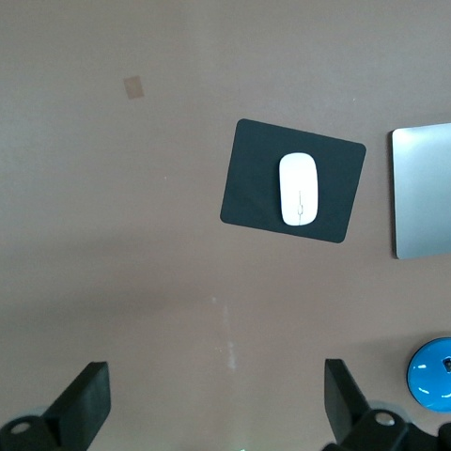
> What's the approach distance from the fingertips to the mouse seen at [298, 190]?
approximately 41.1cm
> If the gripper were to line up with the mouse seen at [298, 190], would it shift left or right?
right
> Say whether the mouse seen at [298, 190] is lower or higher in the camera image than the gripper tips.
higher
